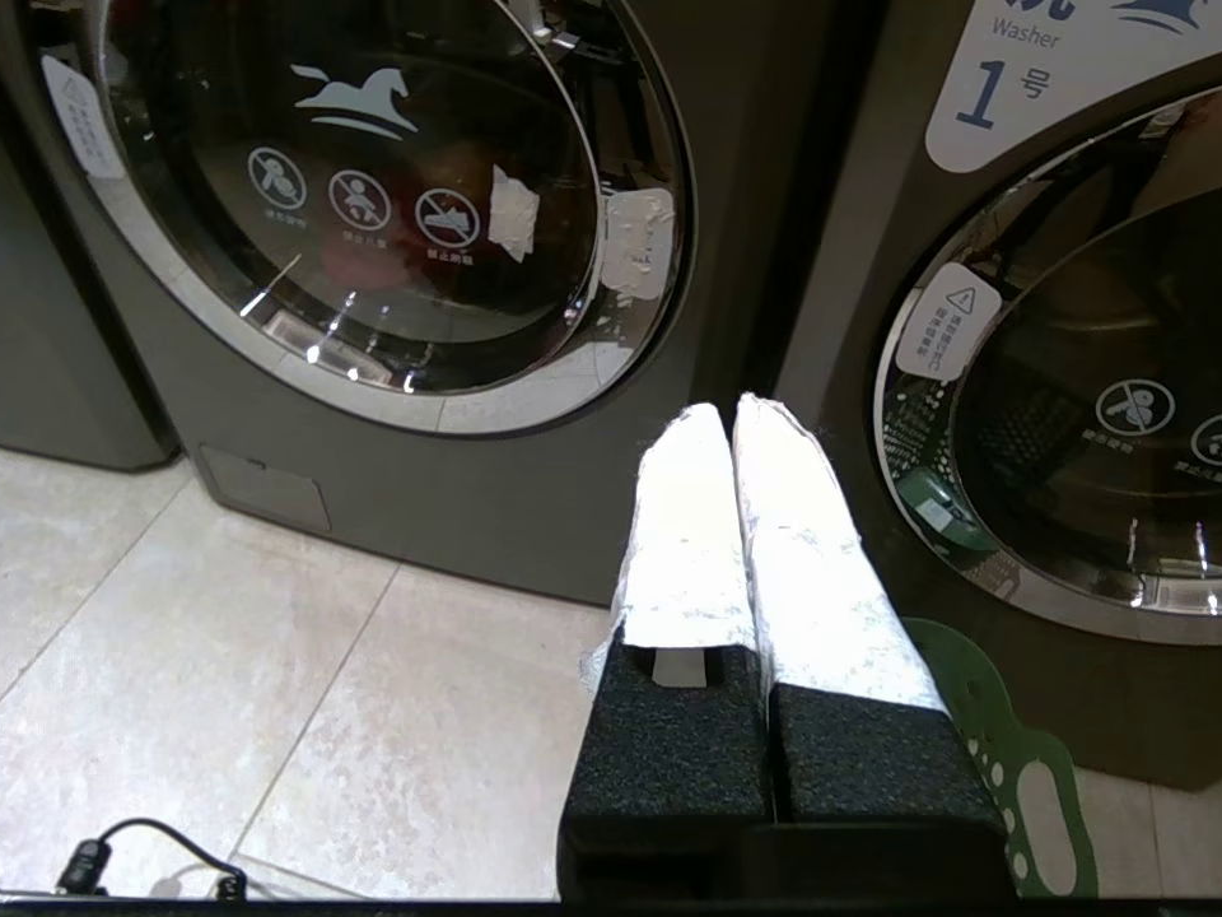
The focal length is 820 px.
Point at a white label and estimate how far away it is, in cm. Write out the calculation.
Pixel: (955, 310)
Endpoints: (912, 306), (977, 344)
Apparent span = sqrt((977 - 912)**2 + (344 - 306)**2) = 75 px
True span ~ 5.6 cm
Distance from the camera = focal length * true span / apparent span = 820 * 5.6 / 75 = 61.2 cm
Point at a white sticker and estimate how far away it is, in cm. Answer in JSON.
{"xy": [73, 91], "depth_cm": 65.0}
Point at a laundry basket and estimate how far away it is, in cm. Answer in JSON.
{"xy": [1006, 746], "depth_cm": 70.9}
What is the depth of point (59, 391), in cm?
101.6
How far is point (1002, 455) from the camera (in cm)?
67.1
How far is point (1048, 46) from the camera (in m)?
0.441
